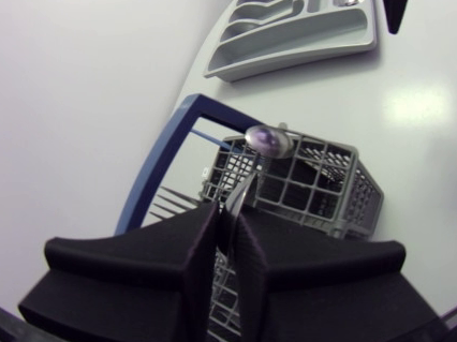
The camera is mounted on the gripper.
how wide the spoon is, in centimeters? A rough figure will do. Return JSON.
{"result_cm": 2}
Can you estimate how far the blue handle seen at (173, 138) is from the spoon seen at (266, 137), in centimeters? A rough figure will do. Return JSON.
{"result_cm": 6}
